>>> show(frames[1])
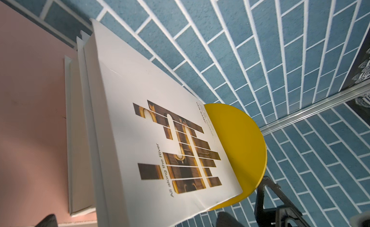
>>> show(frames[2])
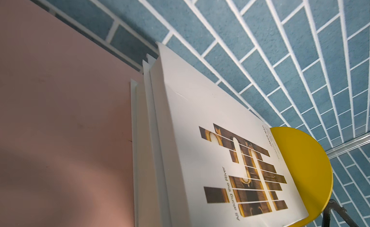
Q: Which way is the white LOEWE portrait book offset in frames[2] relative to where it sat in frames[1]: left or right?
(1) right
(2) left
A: 1
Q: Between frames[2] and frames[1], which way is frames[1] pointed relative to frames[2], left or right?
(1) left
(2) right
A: 2
